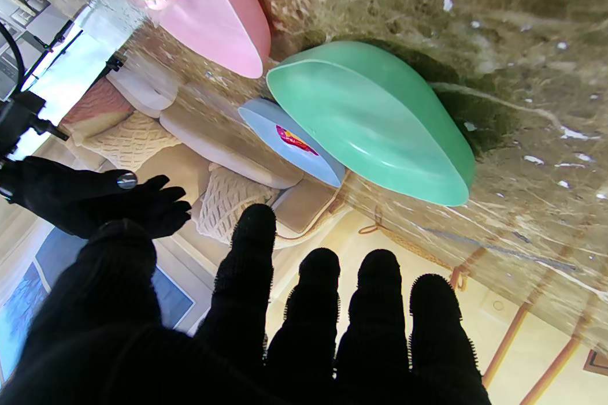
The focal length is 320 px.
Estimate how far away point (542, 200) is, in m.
0.175
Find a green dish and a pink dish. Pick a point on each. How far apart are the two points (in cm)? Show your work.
Green dish: pixel (364, 105), depth ≈ 20.0 cm
Pink dish: pixel (216, 21), depth ≈ 21.7 cm
Offset across the image ≈ 11.6 cm
Depth offset = 21.7 - 20.0 = 1.7 cm
Total distance = √(offset across the image² + depth offset²) = √(11.6² + 1.7²) = 11.7 cm
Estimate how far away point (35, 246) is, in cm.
84.6
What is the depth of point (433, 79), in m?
0.145
